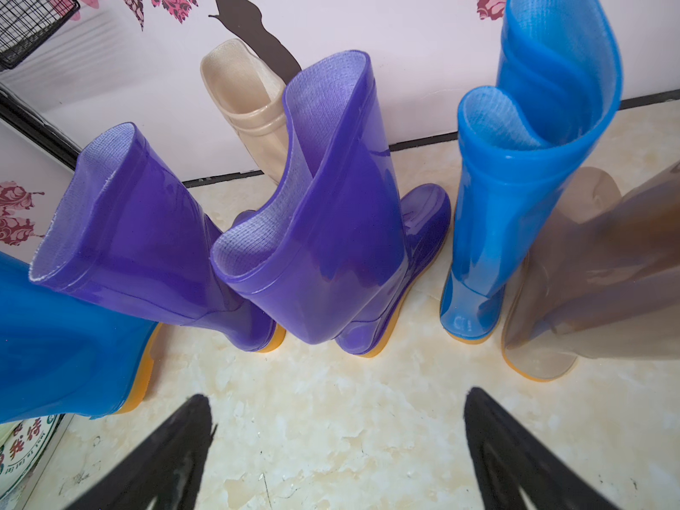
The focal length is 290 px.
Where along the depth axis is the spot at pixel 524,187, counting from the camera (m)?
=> Approximately 0.110 m.
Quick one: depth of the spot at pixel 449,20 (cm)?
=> That's 39.7 cm.
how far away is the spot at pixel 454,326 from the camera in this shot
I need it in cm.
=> I'd estimate 29.9 cm.
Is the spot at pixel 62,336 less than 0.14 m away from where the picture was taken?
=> no
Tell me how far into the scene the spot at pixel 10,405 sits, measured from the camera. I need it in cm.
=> It's about 29.0 cm away.
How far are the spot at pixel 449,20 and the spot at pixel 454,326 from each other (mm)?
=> ~392 mm
